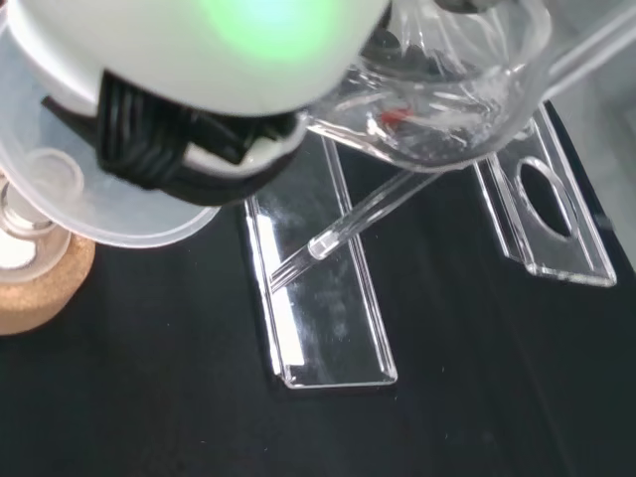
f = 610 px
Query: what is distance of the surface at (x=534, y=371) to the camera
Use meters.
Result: 0.526 m
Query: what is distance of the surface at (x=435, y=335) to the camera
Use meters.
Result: 0.472 m
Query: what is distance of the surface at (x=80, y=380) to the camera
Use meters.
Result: 0.298 m
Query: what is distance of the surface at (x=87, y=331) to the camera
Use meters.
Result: 0.311 m
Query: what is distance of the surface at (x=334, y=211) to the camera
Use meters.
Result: 0.469 m
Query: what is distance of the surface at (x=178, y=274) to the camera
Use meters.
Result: 0.358 m
